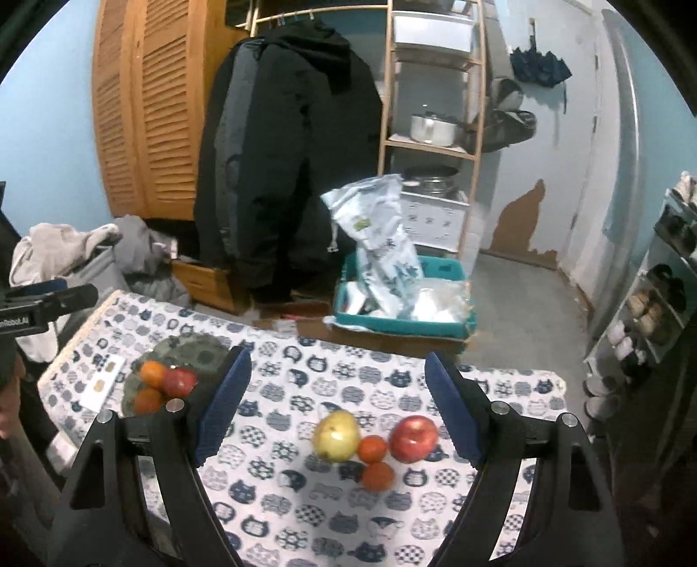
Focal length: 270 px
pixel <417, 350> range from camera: 65 centimetres
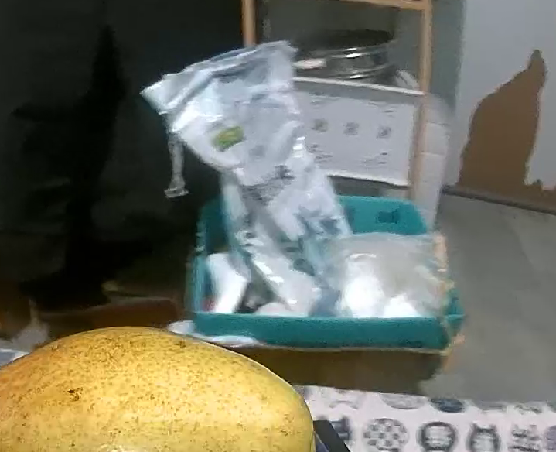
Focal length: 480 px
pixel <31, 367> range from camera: 9 centimetres
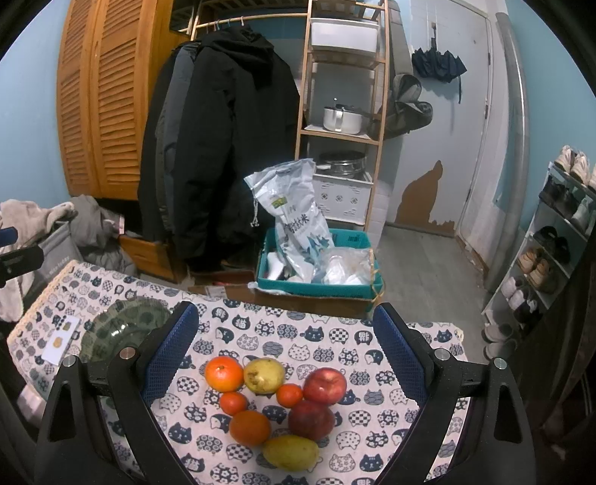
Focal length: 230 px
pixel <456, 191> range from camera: 148 centimetres
